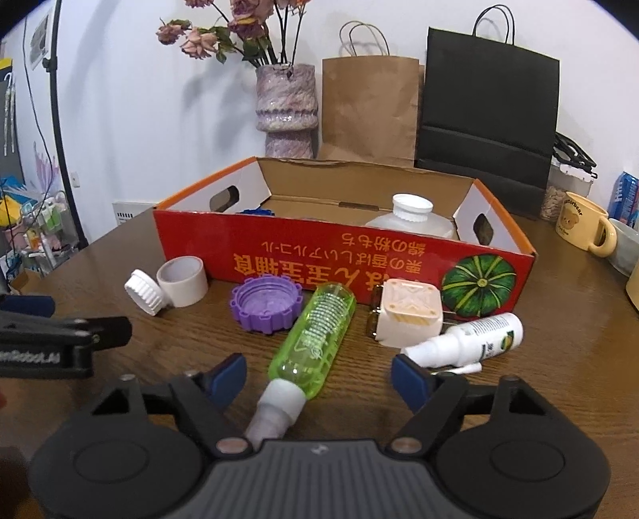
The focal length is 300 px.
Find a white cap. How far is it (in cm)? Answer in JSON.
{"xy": [144, 292], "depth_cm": 20.8}
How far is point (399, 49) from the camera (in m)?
0.462
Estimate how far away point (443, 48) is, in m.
0.360
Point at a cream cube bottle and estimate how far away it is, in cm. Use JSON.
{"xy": [409, 313], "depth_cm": 18.9}
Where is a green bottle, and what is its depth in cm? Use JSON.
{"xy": [315, 339], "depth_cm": 17.3}
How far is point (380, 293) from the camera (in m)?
0.223
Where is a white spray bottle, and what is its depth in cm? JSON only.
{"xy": [467, 339], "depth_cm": 17.6}
